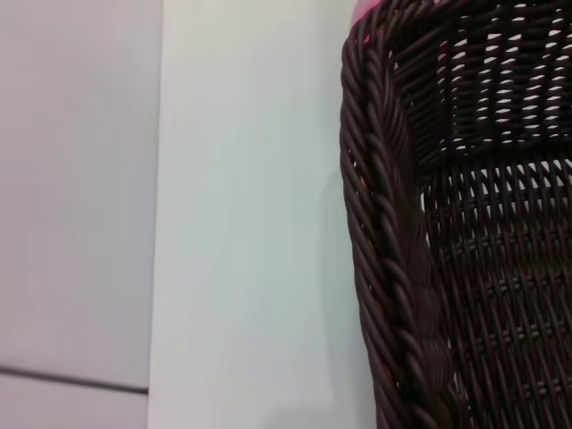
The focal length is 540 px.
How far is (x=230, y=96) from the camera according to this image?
0.41m

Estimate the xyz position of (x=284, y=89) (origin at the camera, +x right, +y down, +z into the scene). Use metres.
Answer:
(0.003, -0.096, 0.411)

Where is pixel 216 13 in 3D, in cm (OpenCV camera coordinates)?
(-4.8, -15.5, 41.8)

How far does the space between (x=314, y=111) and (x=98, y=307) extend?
206 mm

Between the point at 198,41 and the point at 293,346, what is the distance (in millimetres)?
236

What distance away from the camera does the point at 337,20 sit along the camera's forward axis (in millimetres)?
426

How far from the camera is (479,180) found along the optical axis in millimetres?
390

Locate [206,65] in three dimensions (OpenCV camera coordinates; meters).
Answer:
(-0.055, -0.114, 0.410)

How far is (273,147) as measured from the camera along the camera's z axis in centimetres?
40.1

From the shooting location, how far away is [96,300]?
32.1 centimetres

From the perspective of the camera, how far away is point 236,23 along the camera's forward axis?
1.373ft

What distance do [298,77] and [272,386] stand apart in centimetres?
22.6

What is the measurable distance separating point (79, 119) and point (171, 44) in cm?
12.1

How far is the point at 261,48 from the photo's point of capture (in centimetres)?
41.6

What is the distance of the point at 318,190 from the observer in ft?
1.30

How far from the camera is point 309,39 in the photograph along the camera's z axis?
1.379 ft

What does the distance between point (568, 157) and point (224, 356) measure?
27.7cm

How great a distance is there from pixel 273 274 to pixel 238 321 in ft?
0.13
